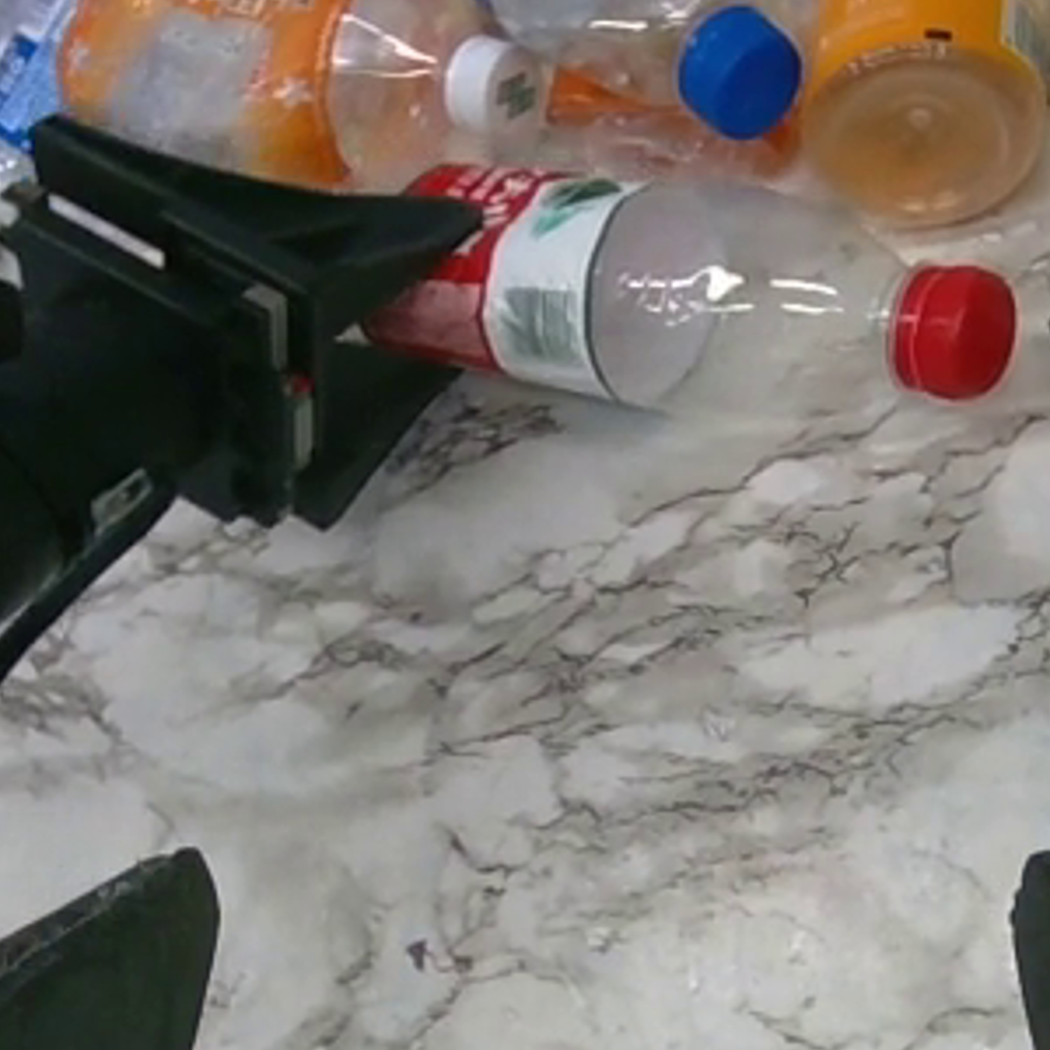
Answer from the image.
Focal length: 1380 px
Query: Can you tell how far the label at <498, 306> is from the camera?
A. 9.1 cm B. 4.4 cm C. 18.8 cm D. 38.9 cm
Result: D.
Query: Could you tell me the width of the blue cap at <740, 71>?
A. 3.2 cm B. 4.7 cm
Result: A.
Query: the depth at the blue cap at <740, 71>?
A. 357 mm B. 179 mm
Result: A.
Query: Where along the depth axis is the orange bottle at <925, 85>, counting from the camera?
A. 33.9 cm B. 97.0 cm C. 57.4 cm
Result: A.
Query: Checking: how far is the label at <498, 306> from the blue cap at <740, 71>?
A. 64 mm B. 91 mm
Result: B.
